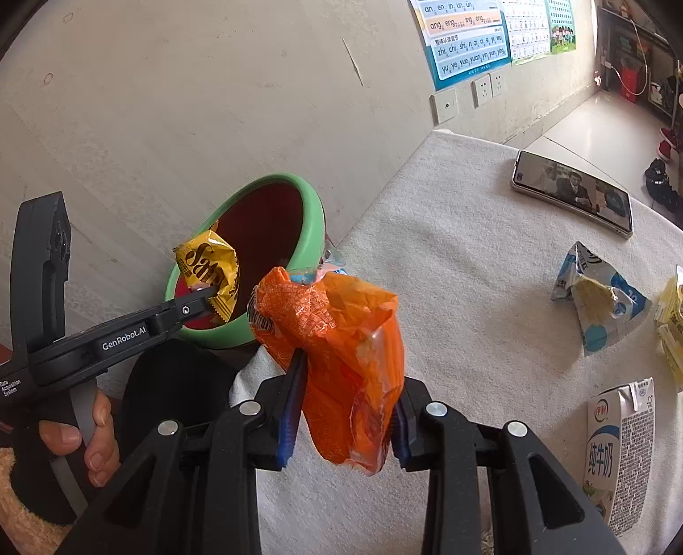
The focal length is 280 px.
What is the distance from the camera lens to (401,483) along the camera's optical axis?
0.514 feet

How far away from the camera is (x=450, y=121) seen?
61.5 cm

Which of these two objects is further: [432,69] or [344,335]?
[432,69]

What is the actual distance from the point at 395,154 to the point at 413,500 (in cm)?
65.7

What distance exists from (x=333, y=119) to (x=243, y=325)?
0.431 meters

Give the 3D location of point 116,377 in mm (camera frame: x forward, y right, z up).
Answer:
(562, -663, -281)

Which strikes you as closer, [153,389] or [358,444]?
[358,444]

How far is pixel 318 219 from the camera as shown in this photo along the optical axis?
0.286 metres

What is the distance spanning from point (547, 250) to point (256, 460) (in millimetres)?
271

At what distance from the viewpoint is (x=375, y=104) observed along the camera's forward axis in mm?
496

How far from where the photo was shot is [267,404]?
3.19 inches

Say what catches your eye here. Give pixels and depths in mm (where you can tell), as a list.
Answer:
- orange snack bag (341, 347): 92 mm
- white-clothed table (452, 257): 239 mm
- black chair seat (171, 382): 207 mm
- yellow wrapper (675, 328)
- milk carton (617, 449)
- phone (572, 192)

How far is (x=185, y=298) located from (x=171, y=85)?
38.0 cm

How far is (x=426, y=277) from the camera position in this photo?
238mm

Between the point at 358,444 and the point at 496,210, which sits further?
the point at 496,210

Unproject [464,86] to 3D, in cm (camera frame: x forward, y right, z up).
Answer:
(55.3, 33.1, 52.1)

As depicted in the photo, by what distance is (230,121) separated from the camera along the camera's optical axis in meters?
0.386

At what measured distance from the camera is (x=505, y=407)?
15.9 centimetres
